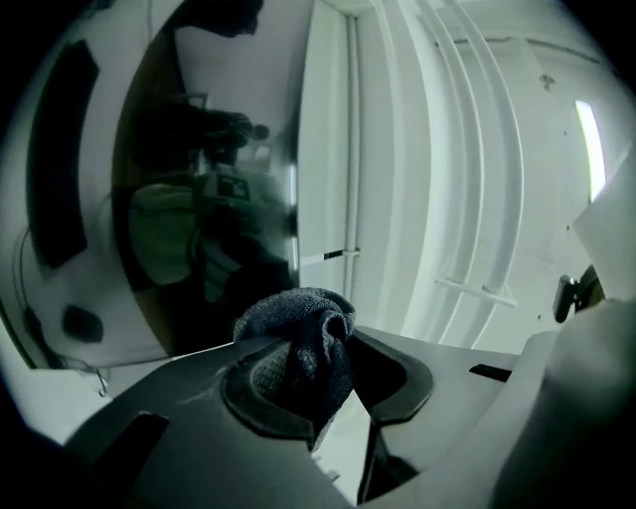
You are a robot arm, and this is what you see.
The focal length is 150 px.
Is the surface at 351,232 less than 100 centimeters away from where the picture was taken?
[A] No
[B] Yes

B

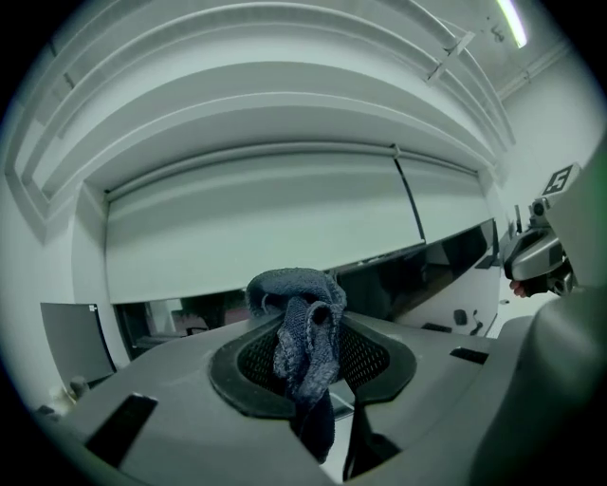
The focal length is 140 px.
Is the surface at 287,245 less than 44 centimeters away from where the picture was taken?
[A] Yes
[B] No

B

